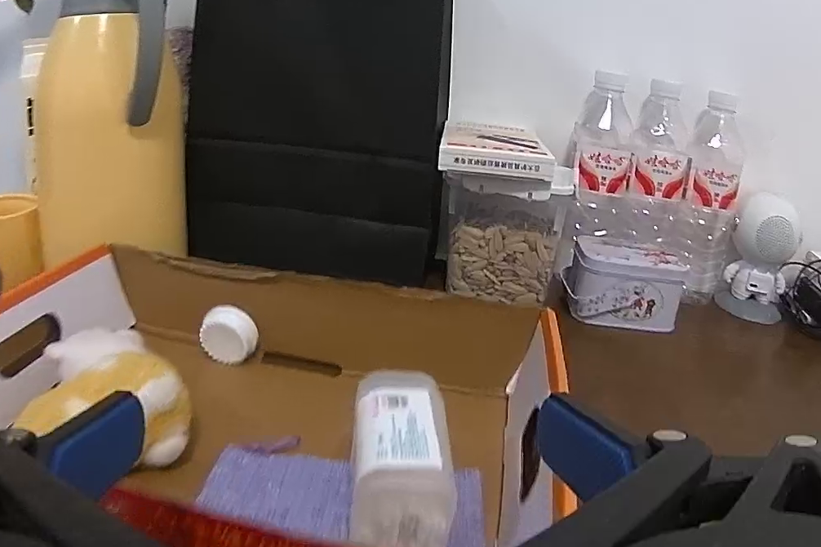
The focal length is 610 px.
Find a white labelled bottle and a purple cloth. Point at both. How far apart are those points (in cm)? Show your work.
White labelled bottle: pixel (403, 495), depth ≈ 22.5 cm
Purple cloth: pixel (299, 495), depth ≈ 29.3 cm
Difference across the image ≈ 5.4 cm
Depth difference = 29.3 - 22.5 = 6.8 cm
Distance = sqrt(difference across the image^2 + depth difference^2) = sqrt(5.4^2 + 6.8^2) = 8.7 cm
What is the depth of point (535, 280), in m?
0.53
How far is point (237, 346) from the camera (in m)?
0.42
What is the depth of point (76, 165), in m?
0.47
